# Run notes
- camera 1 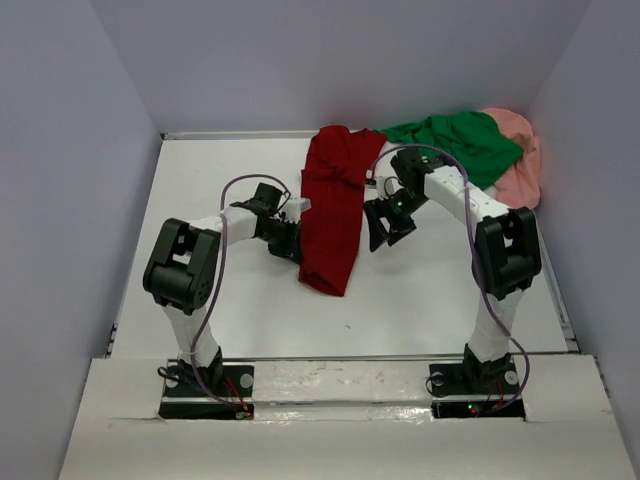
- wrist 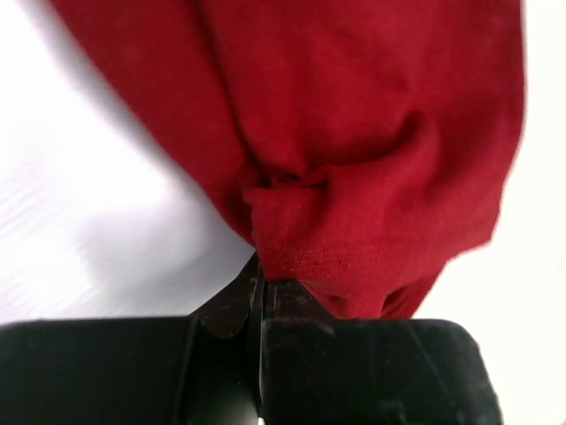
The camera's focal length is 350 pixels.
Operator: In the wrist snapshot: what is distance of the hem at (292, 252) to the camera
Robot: 4.7 in
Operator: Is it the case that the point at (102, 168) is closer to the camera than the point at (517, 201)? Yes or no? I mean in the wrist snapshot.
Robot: Yes
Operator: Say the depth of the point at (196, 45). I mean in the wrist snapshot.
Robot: 4.3 in
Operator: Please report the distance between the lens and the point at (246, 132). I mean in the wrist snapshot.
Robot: 4.8 in
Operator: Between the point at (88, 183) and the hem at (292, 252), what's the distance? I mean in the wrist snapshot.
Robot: 2.7 in
